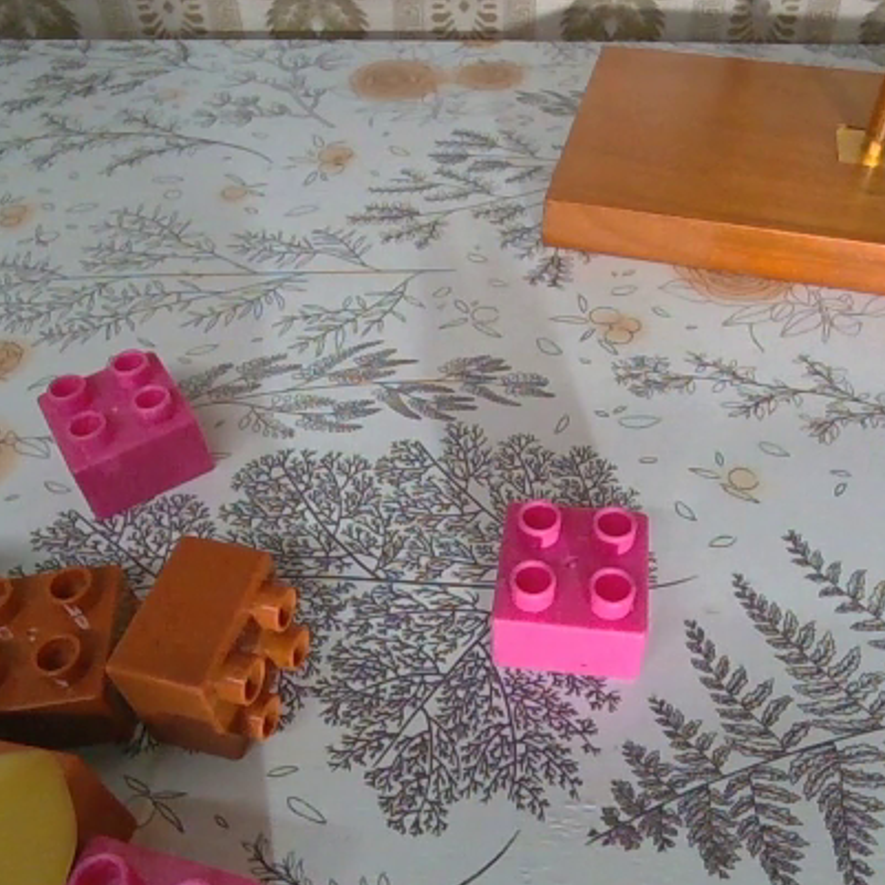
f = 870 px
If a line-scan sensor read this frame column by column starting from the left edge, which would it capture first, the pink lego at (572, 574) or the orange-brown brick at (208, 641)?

the orange-brown brick

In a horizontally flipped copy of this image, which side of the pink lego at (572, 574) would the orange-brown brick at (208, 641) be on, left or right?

right

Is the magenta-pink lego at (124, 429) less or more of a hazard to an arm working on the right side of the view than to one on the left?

less

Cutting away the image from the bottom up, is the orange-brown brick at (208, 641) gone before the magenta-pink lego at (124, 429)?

yes

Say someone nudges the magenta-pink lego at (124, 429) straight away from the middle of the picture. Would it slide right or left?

left

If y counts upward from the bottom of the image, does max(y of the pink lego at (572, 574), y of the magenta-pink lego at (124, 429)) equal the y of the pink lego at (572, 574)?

no

